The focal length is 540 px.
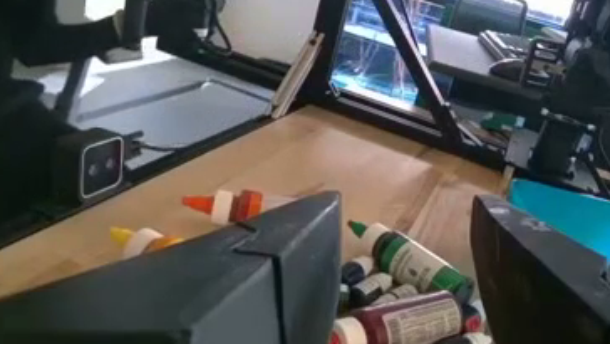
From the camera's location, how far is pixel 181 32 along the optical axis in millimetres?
879

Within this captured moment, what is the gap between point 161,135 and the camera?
2.057ft

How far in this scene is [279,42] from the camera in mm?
953

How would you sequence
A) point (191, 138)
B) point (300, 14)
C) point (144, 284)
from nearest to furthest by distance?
point (144, 284) < point (191, 138) < point (300, 14)

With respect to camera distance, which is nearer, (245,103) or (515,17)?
(245,103)

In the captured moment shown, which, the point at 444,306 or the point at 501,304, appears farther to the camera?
the point at 444,306

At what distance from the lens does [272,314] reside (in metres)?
0.07

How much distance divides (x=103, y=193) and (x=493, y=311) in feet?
1.37

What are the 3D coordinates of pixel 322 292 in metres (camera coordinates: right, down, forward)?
(0.003, 0.018, 0.086)

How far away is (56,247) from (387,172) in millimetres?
375

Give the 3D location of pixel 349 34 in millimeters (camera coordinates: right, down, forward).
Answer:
(67, -204, 791)

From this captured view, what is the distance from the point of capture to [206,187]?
1.716 ft

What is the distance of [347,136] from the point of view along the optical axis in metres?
0.73

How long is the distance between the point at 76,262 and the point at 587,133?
2.035ft

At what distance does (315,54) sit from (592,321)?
0.74 metres

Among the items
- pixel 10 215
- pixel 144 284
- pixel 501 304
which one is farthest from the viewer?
pixel 10 215

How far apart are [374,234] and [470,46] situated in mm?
997

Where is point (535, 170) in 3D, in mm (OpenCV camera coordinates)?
(313, -2, 712)

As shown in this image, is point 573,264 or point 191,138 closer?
point 573,264

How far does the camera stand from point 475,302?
0.40 meters

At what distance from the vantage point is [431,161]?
0.71 m

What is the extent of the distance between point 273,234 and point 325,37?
720 mm

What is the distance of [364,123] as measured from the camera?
0.79 metres
